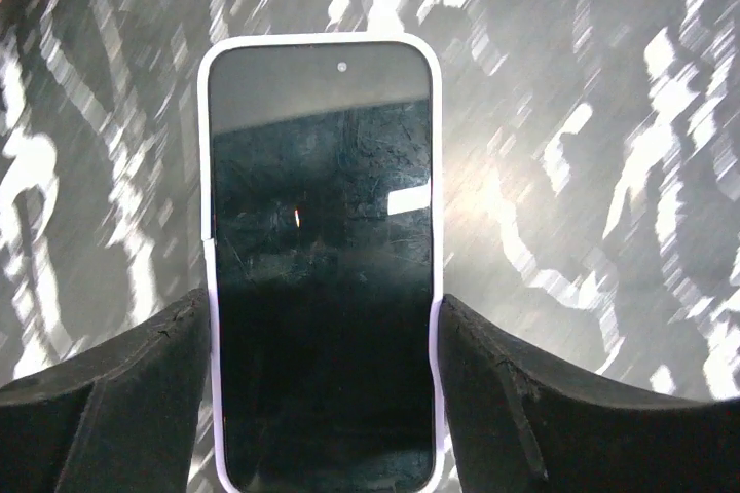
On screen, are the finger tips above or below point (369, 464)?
In the 2D image, the finger tips are above point (369, 464).
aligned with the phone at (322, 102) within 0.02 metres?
no
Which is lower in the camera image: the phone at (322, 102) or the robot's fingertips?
In the camera image, the robot's fingertips appear lower than the phone at (322, 102).
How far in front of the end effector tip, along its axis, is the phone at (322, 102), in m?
Around 0.049 metres to go.
